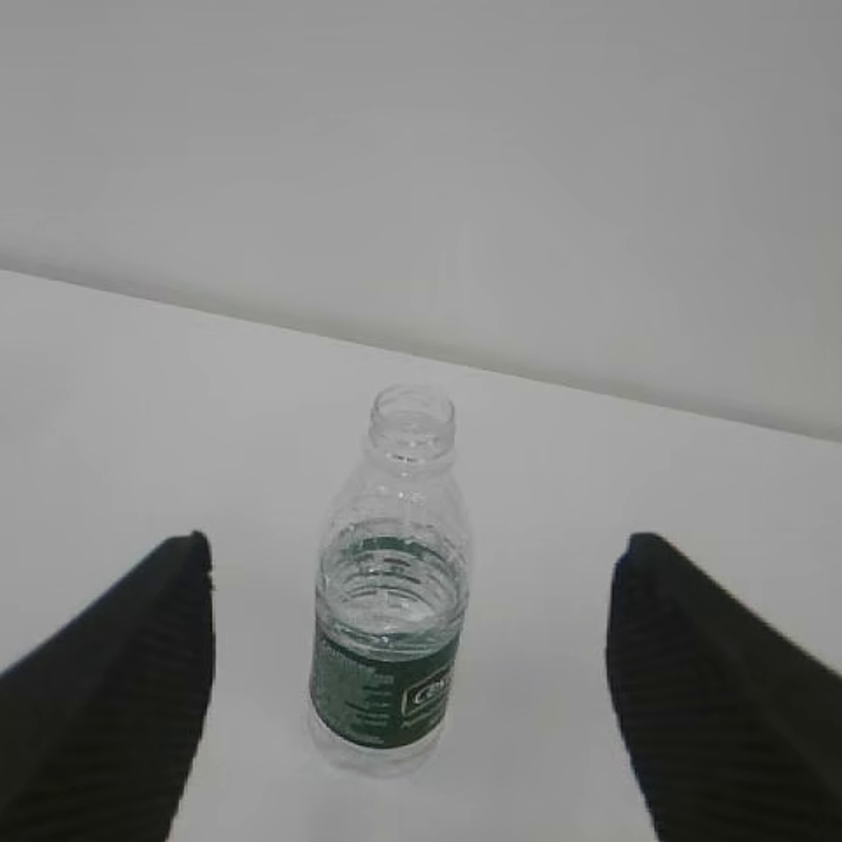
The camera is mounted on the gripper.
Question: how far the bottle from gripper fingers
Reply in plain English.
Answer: approx 19.6 centimeters

